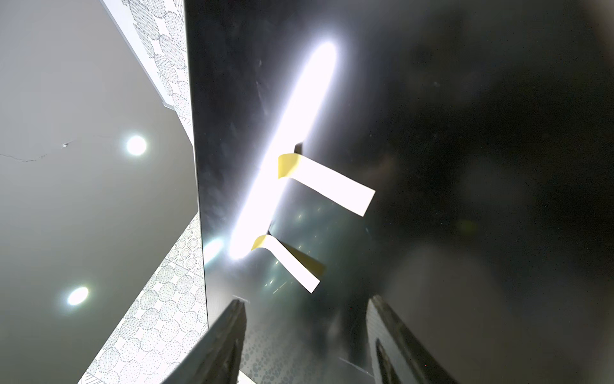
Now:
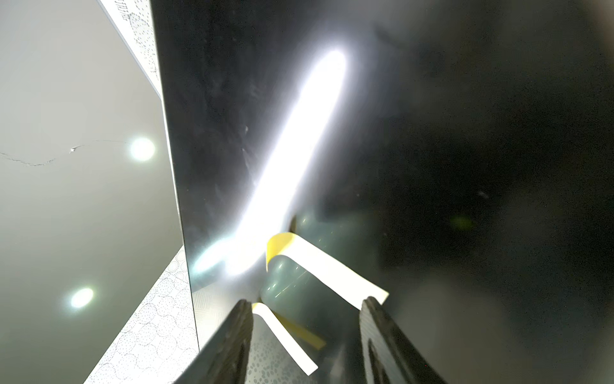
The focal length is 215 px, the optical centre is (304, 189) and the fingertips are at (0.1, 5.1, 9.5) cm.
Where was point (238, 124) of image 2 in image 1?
[253, 59]
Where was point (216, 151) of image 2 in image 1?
[232, 90]
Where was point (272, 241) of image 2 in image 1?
[280, 161]
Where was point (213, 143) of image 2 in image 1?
[230, 82]
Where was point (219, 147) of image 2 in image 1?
[235, 85]
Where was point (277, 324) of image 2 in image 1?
[284, 252]
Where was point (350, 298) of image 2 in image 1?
[349, 207]
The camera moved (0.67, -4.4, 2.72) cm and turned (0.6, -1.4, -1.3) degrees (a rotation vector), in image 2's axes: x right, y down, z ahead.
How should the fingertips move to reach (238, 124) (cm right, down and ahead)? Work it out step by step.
Same point in image 1: (253, 59)
Lens distortion: small, but non-square pixels can throw off triangulation
Estimated depth ≈ 10.8 cm
Right of the camera ≈ -3.3 cm
Down from the camera ≈ -3.0 cm
Offset = (right, down, depth) - fingertips = (-3.3, -3.0, 10.8) - (0.1, 5.1, 9.5) = (-3.4, -8.1, 1.3) cm
Between the fingers? no
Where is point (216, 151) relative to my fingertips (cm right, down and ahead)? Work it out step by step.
Same point in image 1: (232, 90)
Lens distortion: small, but non-square pixels can throw off triangulation
Estimated depth ≈ 12.5 cm
Right of the camera ≈ -5.1 cm
Down from the camera ≈ -2.0 cm
Offset = (right, down, depth) - fingertips = (-5.1, -2.0, 12.5) - (0.1, 5.1, 9.5) = (-5.2, -7.1, 3.0) cm
Between the fingers? no
